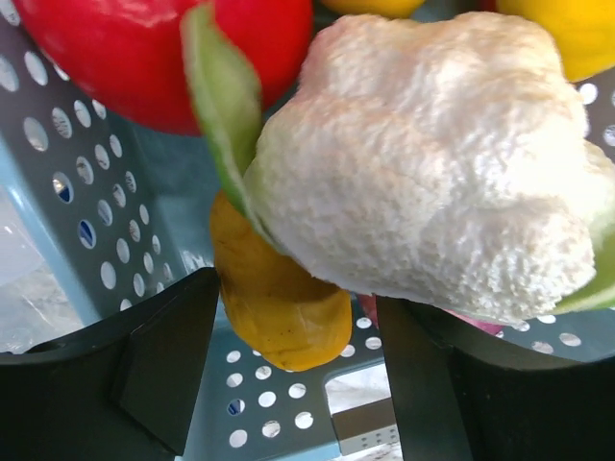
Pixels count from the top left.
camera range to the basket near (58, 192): 3.8 inches
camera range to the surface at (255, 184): 3.6 inches
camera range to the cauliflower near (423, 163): 3.0 inches
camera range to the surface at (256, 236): 4.5 inches
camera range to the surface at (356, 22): 3.7 inches
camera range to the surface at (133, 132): 6.2 inches
